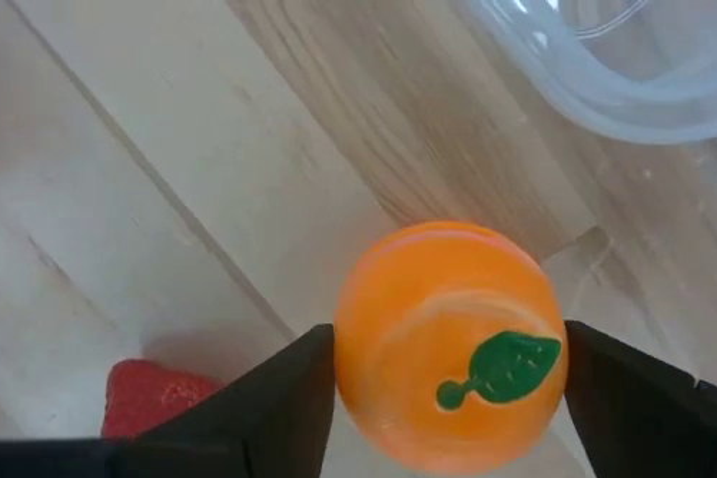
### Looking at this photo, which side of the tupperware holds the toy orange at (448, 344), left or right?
Left

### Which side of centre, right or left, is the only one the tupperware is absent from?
Left

